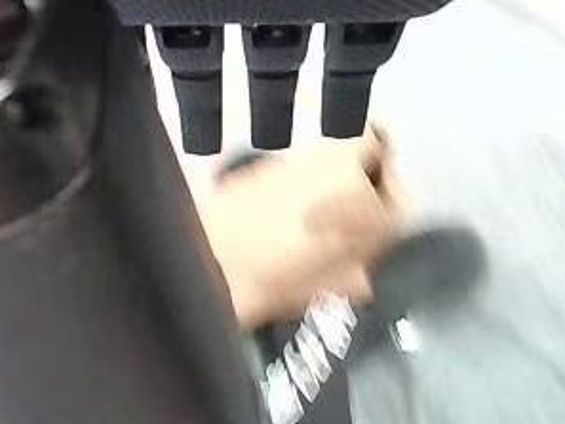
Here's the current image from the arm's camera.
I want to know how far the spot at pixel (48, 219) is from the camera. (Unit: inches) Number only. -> 2.3
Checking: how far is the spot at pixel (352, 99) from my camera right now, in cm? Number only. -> 13.9
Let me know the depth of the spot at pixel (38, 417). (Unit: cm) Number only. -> 7.3
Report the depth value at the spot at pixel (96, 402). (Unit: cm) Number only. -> 7.4
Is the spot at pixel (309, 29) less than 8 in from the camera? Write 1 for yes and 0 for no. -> 1
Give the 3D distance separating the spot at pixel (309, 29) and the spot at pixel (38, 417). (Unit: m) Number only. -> 0.081
